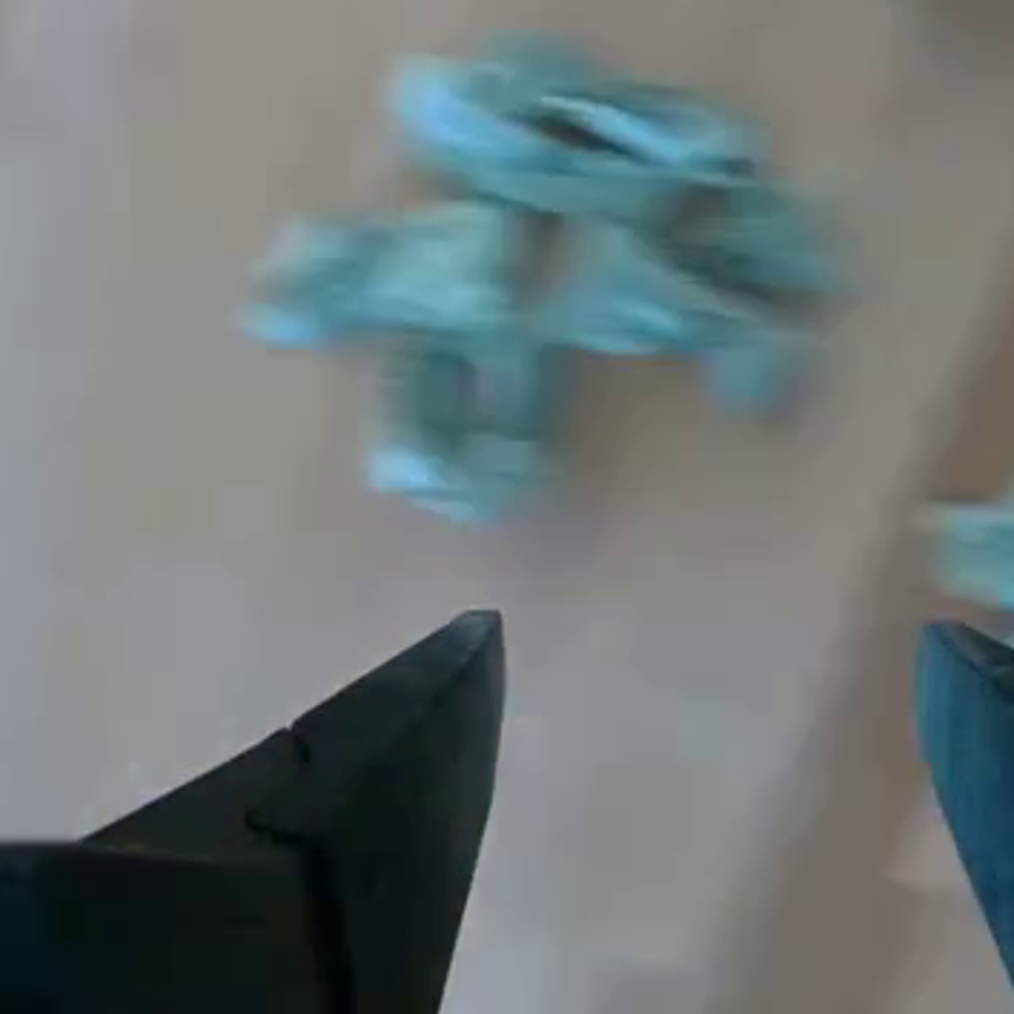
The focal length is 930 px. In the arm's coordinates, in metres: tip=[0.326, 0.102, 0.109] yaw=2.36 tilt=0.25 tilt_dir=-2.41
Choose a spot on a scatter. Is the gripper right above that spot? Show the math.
Scatter: pixel (468, 419)
Going straight down, the gripper lands at: (677, 542)
Error right in the image ≈ -0.046 m
Error up in the image ≈ 0.029 m
Image right, in the arm's axes = (cos(yaw), sin(yaw)) = (cos(2.36), sin(2.36)) = (-0.710, 0.704)
Image up, in the arm's axes = (-sin(yaw), cos(yaw)) = (-0.704, -0.710)
Move = error right × image right + error up × image up = -0.046 × (-0.710, 0.704) + 0.029 × (-0.704, -0.710) = (0.012, -0.053) m
Goal = tip + move = (0.326, 0.102) + (0.012, -0.053) = (0.338, 0.049) m
Distance to move = √(0.012² + (-0.053)²) = 0.054 m
Lined up (within 0.02 m)? 0.054 ≥ 0.02, so no
